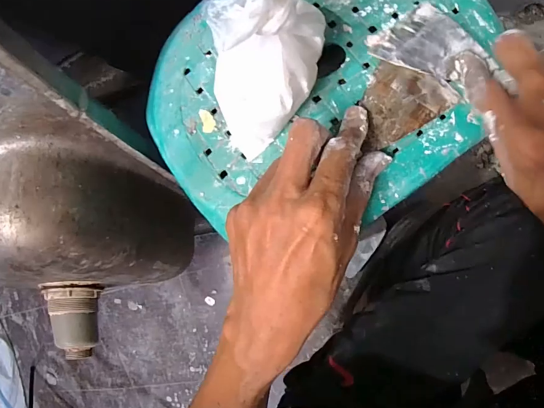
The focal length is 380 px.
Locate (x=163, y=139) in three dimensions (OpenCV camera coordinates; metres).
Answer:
(-0.095, -0.055, 0.314)

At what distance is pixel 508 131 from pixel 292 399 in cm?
41.4

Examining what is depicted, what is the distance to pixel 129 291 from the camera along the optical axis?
2.788 ft

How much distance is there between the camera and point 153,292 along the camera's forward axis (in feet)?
2.762

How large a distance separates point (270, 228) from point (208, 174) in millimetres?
105

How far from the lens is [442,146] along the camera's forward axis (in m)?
0.268

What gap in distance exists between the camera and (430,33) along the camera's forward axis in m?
0.255

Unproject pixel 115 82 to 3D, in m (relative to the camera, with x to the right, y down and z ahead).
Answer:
(-0.400, -0.292, 0.844)

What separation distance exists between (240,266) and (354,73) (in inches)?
6.63

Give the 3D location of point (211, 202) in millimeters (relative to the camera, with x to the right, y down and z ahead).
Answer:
(-50, -2, 306)

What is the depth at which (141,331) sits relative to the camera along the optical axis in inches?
33.25

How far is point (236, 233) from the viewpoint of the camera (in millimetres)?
249

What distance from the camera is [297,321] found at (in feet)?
0.776

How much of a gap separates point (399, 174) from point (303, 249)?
10.8 centimetres

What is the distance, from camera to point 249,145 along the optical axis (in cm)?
29.5

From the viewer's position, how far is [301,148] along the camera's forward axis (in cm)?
22.8
